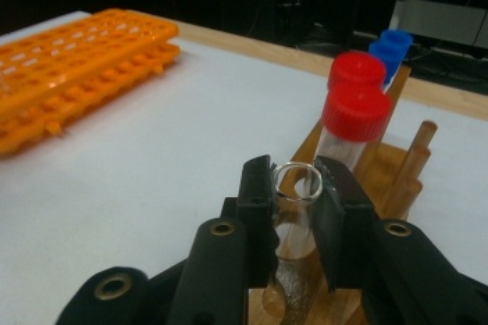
What would you say the width of the red cap at x=358, y=106 is? Tell me briefly. Answer: Just about 1.9 cm.
distance the orange rack at x=71, y=65 and the red cap at x=358, y=106
Tell me briefly. Answer: 31.2 cm or so.
